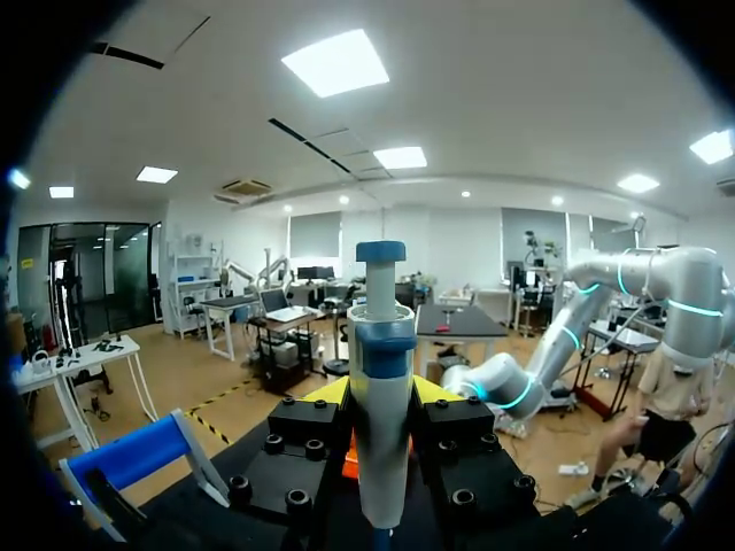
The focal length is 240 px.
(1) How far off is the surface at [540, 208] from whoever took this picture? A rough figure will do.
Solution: Roughly 4.2 meters.
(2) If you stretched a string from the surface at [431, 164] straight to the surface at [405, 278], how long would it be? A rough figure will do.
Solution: It's about 2.3 meters.
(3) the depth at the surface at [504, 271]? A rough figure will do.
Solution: 4.7 meters or so.
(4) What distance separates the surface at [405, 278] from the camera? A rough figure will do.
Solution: 4.7 meters, roughly.
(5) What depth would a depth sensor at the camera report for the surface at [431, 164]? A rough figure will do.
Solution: 3.0 meters.
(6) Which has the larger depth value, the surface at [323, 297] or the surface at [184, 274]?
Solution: I'd go with the surface at [323, 297].
